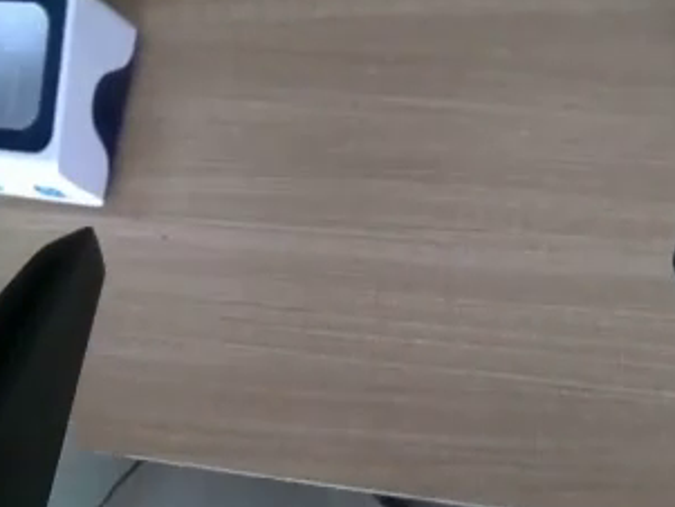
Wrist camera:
> Depth reading at pixel (590, 321)? [inches] Return JSON.
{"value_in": 14.3}
> Is pixel (146, 216) at less than 6.9 in from the camera? Return JSON.
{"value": false}
> How distant is pixel (146, 216) from pixel (95, 194)? [inches] Return JSON.
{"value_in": 1.2}
> How far away does pixel (95, 194) sit from the point where this was shot? [inches] Return JSON.
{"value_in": 16.6}
